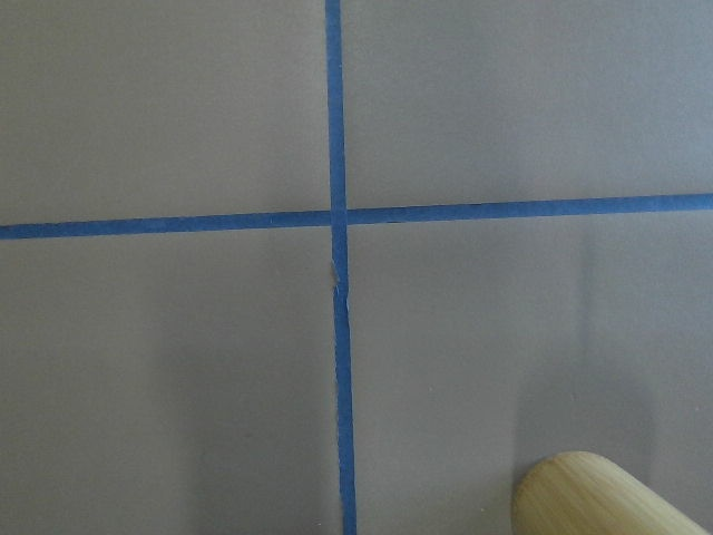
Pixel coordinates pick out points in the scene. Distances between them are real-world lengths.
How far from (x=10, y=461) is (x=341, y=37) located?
35.7cm

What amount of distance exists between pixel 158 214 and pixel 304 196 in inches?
3.85

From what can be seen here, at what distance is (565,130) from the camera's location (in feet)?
1.101

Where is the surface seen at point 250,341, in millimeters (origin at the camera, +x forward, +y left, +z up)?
(337, 70, -50)

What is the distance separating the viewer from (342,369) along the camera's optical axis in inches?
13.17

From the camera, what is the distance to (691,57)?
0.335 m

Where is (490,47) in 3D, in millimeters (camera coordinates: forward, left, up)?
(339, -87, 144)

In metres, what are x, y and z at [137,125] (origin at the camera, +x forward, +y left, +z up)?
(0.344, 0.147, 0.094)

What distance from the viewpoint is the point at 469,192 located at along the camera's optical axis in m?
0.336

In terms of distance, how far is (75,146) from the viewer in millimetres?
345

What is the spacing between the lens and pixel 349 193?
0.338 meters

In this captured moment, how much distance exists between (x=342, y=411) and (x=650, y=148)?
26.2 centimetres

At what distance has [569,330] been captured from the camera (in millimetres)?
331

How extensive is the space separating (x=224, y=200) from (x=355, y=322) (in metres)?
0.119

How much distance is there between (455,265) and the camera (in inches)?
13.17

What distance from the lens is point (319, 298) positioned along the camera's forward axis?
1.104ft

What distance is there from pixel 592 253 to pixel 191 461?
29.3 cm

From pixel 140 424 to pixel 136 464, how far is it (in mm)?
26
